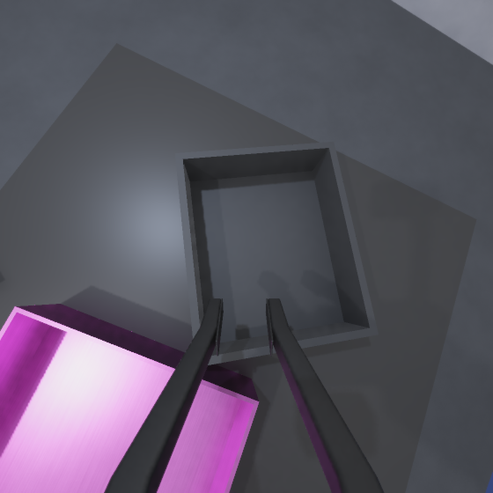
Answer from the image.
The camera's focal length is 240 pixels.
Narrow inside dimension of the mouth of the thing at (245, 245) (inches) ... 5.0
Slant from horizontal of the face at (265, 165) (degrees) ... 90
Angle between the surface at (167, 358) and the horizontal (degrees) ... 90
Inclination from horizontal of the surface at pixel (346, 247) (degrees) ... 90
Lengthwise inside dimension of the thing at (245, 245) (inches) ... 6.1
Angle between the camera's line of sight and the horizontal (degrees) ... 78
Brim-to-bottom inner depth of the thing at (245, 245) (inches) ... 1.6
